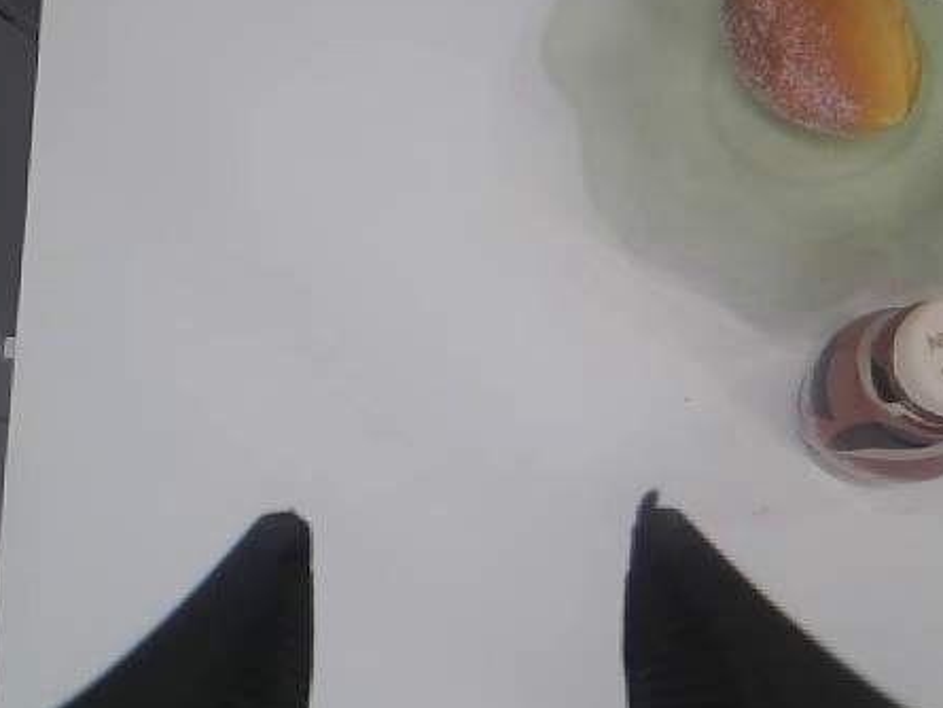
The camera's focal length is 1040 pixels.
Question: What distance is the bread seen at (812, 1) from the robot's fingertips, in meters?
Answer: About 0.34m.

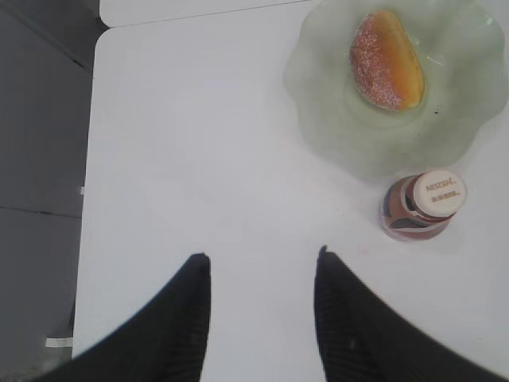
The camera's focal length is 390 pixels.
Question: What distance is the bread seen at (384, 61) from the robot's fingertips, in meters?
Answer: About 0.34m.

